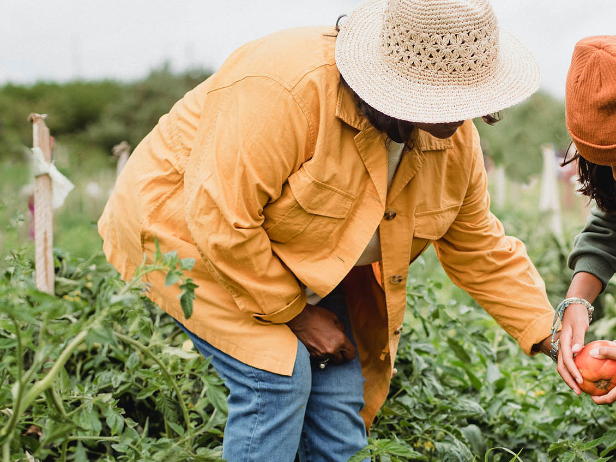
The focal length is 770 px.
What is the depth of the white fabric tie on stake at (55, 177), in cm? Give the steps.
Edge pixels: (29, 148), (64, 203)
Actual size ≈ 21.3 cm
Size in pixels = √((64 − 29)² + (203 − 148)²) = 65 px
Depth = focal length × actual size / size in pixels = 770 × 21.3 / 65 = 252.3 cm
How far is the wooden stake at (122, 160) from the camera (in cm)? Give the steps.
Edge pixels: (130, 145), (115, 171)
Actual size ≈ 12.1 cm
Size in pixels = √((130 − 115)² + (171 − 145)²) = 30 px
Depth = focal length × actual size / size in pixels = 770 × 12.1 / 30 = 310.6 cm
